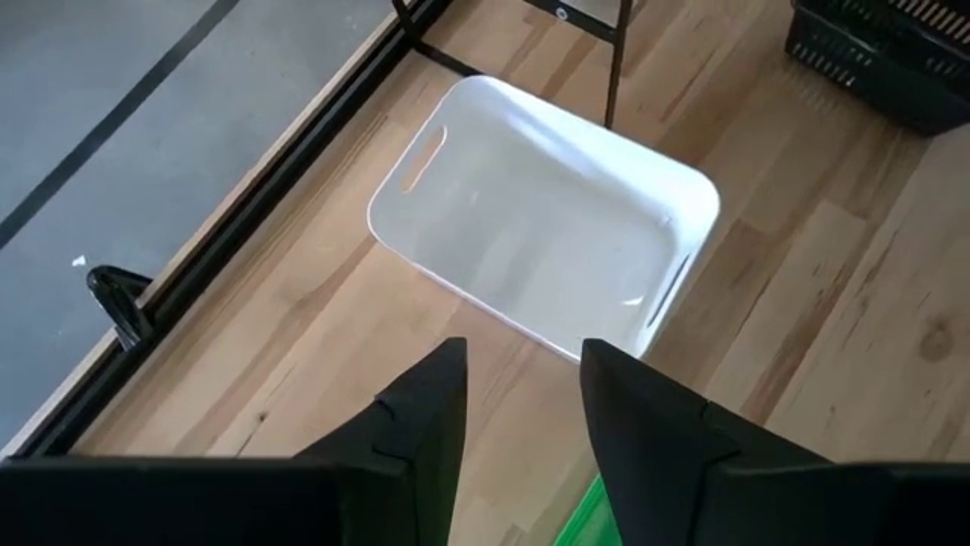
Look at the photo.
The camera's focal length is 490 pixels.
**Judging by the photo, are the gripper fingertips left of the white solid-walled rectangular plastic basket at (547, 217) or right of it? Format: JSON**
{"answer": "left"}

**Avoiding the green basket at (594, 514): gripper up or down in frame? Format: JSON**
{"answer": "up"}

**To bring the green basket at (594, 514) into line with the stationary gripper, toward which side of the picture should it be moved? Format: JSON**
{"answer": "left"}

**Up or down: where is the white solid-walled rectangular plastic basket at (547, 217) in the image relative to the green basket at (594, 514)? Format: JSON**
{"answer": "up"}

